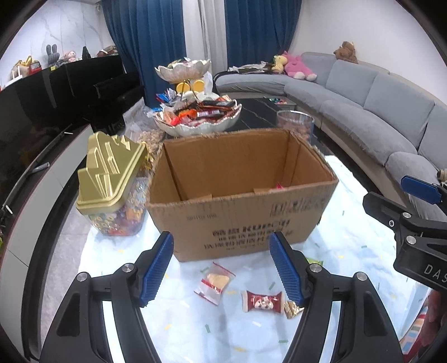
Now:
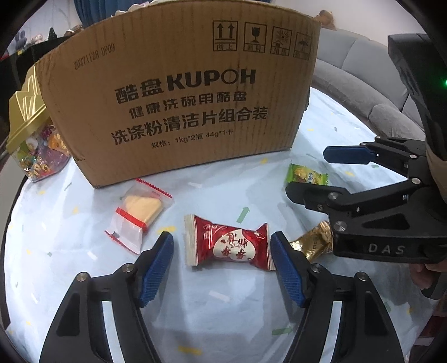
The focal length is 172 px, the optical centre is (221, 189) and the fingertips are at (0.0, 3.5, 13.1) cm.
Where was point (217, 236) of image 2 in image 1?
[256, 300]
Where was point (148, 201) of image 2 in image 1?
[222, 277]
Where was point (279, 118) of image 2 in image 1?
[300, 232]
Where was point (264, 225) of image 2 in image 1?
[280, 293]
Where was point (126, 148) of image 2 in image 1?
[211, 250]
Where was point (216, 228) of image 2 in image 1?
[256, 296]
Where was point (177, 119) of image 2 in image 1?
[243, 240]
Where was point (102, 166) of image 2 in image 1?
[191, 255]
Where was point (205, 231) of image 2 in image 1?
[251, 298]
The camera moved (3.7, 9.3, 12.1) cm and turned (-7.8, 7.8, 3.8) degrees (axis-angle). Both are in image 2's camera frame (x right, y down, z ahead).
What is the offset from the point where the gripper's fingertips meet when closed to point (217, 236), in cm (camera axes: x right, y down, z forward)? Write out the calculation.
Same point in image 1: (256, 300)
Lens distortion: too large to triangulate
Estimated depth ≈ 10.9 cm
Right of the camera = (x - centre x) * depth / focal length = (217 - 221) * 10.9 / 172 = -0.3 cm
Down from the camera = (y - centre y) * depth / focal length = (236 - 189) * 10.9 / 172 = 3.0 cm
From the fingertips = (right, down, depth) - fingertips = (-0.3, 3.0, 10.9) - (0.0, 3.5, 13.1) = (-0.3, -0.5, -2.2) cm
Is that point where the fingertips would close? yes
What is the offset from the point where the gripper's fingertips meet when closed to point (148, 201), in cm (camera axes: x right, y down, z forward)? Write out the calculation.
Same point in image 1: (222, 277)
Lens distortion: too large to triangulate
Estimated depth ≈ 13.6 cm
Right of the camera ≈ -6.2 cm
Down from the camera ≈ 1.0 cm
From the fingertips = (right, down, depth) - fingertips = (-6.2, 1.0, 13.6) - (0.0, 3.5, 13.1) = (-6.2, -2.5, 0.5) cm
Is that point where the fingertips would close? no
